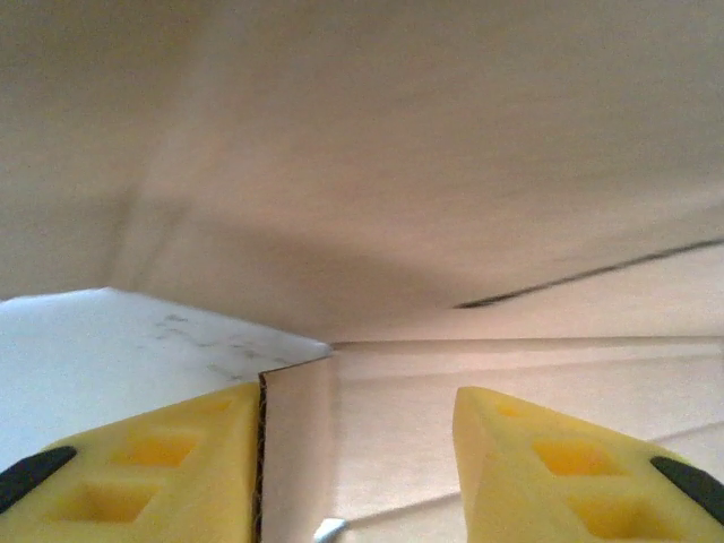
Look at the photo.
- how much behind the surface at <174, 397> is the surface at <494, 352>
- 6.0 cm
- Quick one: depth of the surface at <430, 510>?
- 13.9 cm
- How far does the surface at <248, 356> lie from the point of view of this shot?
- 11.5 cm
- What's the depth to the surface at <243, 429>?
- 7.5 cm
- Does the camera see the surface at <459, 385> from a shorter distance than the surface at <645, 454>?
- No
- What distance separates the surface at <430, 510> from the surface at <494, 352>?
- 5.9 cm
